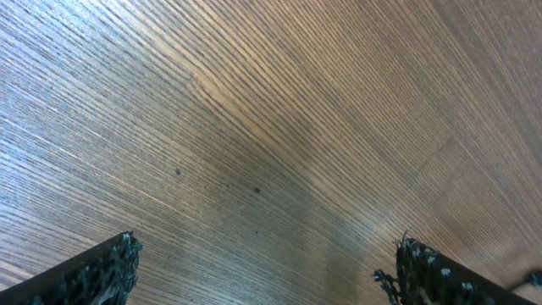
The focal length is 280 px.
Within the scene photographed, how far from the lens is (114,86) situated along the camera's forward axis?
0.13m

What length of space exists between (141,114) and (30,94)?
0.146 ft

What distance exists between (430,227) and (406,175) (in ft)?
0.19

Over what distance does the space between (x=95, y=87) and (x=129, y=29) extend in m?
0.03

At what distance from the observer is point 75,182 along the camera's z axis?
13.3 centimetres

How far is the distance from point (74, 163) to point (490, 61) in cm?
27.6

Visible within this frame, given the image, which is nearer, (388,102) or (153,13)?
(153,13)

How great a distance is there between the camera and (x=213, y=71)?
141 millimetres

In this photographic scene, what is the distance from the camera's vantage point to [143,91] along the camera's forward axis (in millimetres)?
133

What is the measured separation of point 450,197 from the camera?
0.729 feet

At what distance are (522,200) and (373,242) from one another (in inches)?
6.59

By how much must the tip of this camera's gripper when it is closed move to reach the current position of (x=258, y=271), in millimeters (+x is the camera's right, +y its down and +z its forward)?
(-8, 44, 84)

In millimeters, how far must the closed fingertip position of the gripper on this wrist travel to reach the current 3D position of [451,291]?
54

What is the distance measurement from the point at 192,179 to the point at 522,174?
0.29 metres

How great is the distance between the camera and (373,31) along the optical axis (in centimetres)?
16.5

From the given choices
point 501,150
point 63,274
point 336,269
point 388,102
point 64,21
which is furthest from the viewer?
point 501,150

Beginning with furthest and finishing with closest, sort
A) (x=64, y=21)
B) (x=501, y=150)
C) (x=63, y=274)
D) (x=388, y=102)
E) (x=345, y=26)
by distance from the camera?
(x=501, y=150) → (x=388, y=102) → (x=345, y=26) → (x=64, y=21) → (x=63, y=274)

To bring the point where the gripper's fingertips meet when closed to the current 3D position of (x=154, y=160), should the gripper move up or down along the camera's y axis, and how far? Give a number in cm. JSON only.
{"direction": "up", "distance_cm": 3.0}

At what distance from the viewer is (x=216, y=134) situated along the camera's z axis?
0.490ft

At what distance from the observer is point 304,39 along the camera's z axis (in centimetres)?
15.2

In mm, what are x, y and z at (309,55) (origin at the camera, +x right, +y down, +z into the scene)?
(21, -55, 156)

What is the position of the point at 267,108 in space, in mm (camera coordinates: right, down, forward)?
(-3, -25, 155)

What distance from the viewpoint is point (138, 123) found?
13.6cm

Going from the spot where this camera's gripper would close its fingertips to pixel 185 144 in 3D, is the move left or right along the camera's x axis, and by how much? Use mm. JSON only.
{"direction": "left", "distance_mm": 45}

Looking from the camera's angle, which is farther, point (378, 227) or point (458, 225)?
point (458, 225)

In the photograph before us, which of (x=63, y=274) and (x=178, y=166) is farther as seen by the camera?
(x=178, y=166)

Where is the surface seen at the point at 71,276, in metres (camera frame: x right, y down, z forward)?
(-0.048, 0.030, 0.065)
